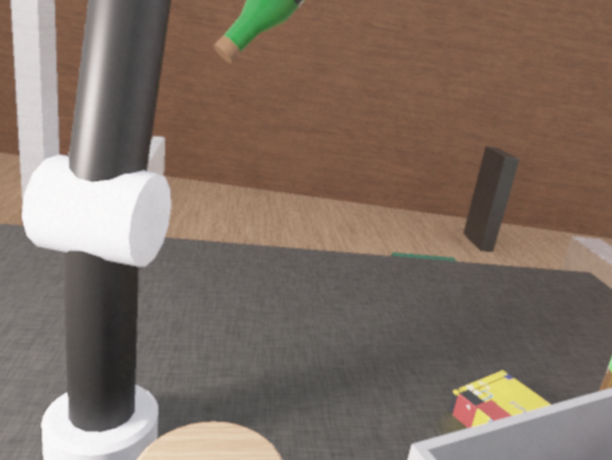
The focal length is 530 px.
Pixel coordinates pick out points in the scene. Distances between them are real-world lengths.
The Euclidean distance from the point at column 110, row 23 to the point at column 220, row 429 measures 0.240 m.
Relative to the camera, the point at column 398, row 290 sits at a depth of 0.751 m.
Of the point at column 164, row 12 and the point at column 47, row 377, the lower depth value goes to the point at column 164, row 12.
From the viewpoint of this photo, the point at column 462, row 404 is 0.501 m away.
Comparing the point at column 98, row 180 with the point at column 220, row 429, the nearer to the camera is the point at column 220, row 429.
The point at column 110, row 23 lies at roughly 0.322 m from the camera.
